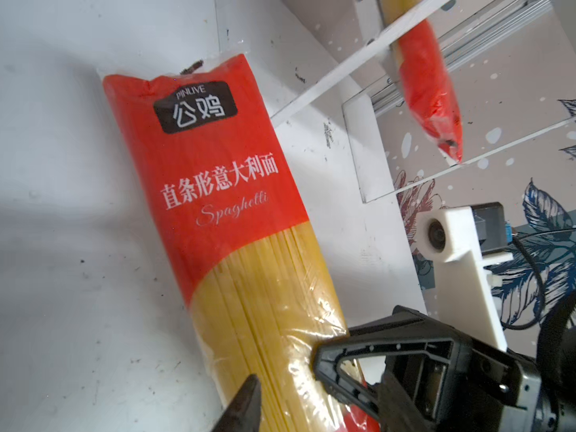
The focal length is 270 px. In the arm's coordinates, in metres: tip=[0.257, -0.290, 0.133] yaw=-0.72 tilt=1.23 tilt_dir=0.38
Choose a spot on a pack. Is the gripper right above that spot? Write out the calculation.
Pack: at (228, 206)
Spot straight below the gripper: (152, 392)
Gap right in the image ≈ -0.018 m, after correcting for the viewing angle (in raw pixels, the point is right of the landing spot)
Gap up in the image ≈ 0.083 m
Image right, in the arm's axes = (cos(yaw), sin(yaw)) = (cos(-0.72), sin(-0.72)) = (0.752, -0.659)
Image up, in the arm's axes = (-sin(yaw), cos(yaw)) = (0.659, 0.752)
Move = gap right × image right + gap up × image up = -0.018 × (0.752, -0.659) + 0.083 × (0.659, 0.752) = (0.041, 0.074) m
Target = tip + move = (0.257, -0.290) + (0.041, 0.074) = (0.298, -0.216) m
Distance to move = √(0.041² + 0.074²) = 0.085 m
Lined up (within 0.02 m)? 0.085 ≥ 0.02, so no
